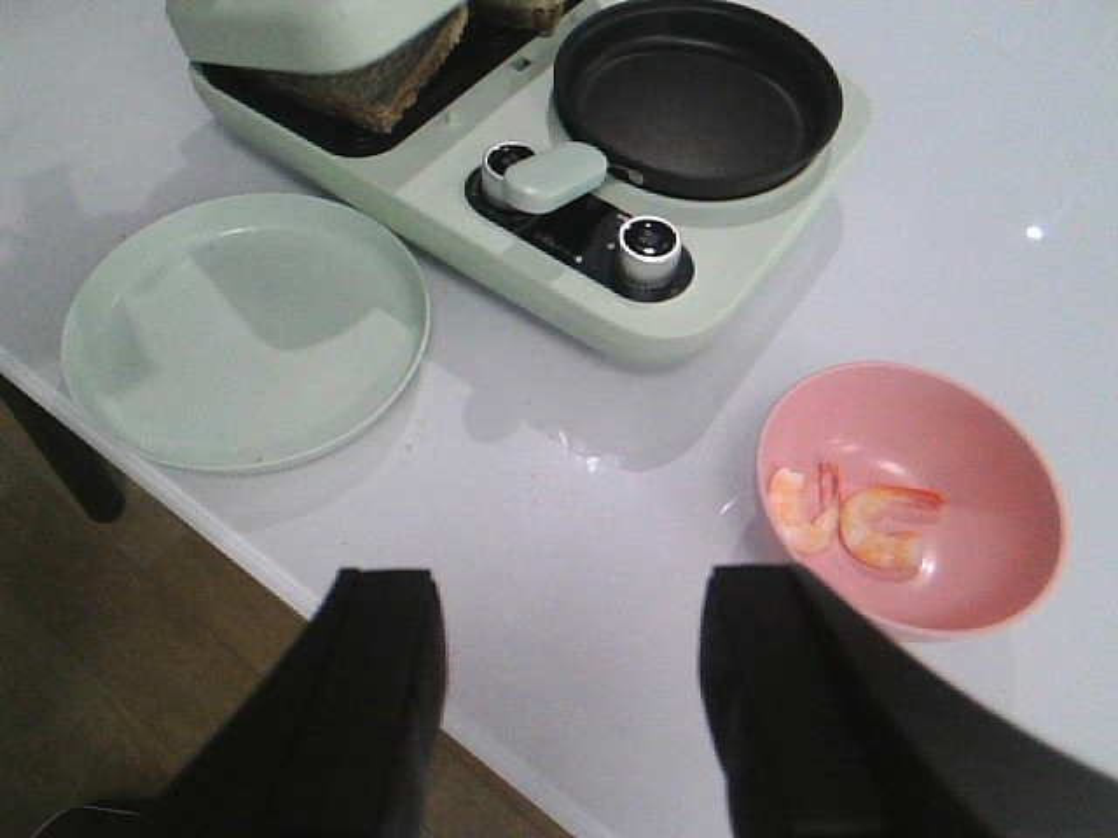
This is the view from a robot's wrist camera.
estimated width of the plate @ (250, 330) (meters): 0.182
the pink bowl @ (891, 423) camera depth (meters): 0.423
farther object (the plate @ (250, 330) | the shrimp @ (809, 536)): plate
